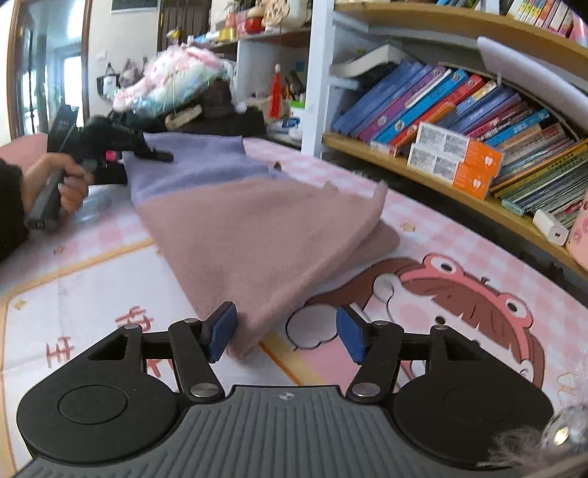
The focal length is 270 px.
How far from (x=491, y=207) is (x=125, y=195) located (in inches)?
20.69

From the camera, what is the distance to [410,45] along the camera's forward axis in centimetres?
48.9

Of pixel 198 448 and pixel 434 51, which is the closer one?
pixel 198 448

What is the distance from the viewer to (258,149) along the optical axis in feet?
1.839

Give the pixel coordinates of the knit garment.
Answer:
(257, 228)

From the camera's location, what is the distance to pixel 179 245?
21.5 cm

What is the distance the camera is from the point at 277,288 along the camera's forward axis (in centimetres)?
15.9

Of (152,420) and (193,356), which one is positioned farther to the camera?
(193,356)

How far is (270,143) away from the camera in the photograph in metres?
0.606

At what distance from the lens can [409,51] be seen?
512mm

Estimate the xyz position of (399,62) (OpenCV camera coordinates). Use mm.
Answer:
(218, -343, 400)

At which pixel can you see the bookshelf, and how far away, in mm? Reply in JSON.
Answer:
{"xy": [459, 121], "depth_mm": 359}

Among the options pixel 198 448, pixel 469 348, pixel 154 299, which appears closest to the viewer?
pixel 198 448

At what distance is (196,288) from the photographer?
0.567 ft

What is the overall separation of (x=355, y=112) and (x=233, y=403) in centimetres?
58.4

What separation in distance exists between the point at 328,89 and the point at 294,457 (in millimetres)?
582

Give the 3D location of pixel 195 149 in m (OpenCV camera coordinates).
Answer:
(-0.138, -0.149, 0.396)

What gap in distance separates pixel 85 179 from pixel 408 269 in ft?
1.241

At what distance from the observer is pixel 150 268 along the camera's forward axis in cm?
21.4
